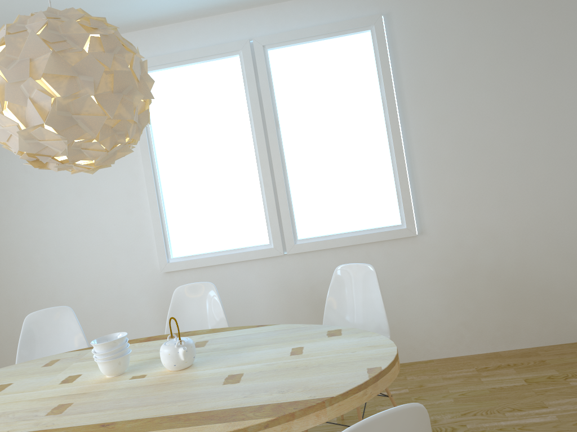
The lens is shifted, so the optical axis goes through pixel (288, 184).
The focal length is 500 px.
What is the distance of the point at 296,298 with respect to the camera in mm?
3637

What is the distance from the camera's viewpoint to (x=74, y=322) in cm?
298

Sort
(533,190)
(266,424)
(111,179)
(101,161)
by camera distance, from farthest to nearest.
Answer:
(111,179) → (533,190) → (101,161) → (266,424)

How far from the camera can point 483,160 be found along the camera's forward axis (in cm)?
349

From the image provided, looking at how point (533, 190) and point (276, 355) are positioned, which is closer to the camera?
point (276, 355)

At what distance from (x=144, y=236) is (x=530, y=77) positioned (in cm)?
299

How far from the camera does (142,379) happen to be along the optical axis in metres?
2.00

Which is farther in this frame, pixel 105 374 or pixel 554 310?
pixel 554 310

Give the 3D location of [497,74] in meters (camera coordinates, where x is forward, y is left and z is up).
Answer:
(3.46, -1.45, 0.77)

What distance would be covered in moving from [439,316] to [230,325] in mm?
1517

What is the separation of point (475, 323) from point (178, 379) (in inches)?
92.9

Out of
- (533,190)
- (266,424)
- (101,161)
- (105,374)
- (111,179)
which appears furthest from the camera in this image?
(111,179)

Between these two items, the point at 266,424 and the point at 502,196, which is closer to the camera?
the point at 266,424

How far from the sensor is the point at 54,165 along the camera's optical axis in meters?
1.88

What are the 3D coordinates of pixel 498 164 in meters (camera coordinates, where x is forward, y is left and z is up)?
(3.48, -1.47, 0.14)

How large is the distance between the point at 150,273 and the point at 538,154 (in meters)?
2.92

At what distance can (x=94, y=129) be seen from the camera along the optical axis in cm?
177

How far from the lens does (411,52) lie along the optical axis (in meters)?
3.52

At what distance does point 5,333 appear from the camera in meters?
3.87

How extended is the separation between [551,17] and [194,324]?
3.12 meters

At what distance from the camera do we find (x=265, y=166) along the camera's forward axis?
3588 mm

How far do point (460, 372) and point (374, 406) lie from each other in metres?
0.68

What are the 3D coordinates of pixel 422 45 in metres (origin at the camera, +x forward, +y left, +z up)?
(3.51, -0.95, 0.98)
